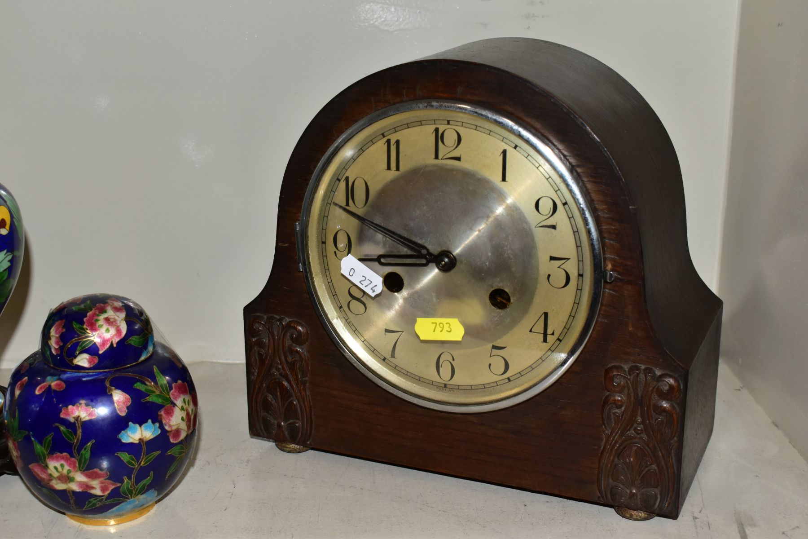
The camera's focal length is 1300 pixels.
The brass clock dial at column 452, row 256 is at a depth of 70.0 centimetres.
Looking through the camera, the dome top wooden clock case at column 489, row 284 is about 69.8 centimetres away.
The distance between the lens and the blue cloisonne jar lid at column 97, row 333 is 67.5 centimetres.
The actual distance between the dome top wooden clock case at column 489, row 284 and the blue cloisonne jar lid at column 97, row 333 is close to 20.8 centimetres.
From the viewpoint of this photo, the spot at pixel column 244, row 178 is 90.5 centimetres away.
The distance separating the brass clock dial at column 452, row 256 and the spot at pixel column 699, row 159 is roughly 24.9 centimetres.
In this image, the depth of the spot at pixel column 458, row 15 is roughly 85.1 centimetres.
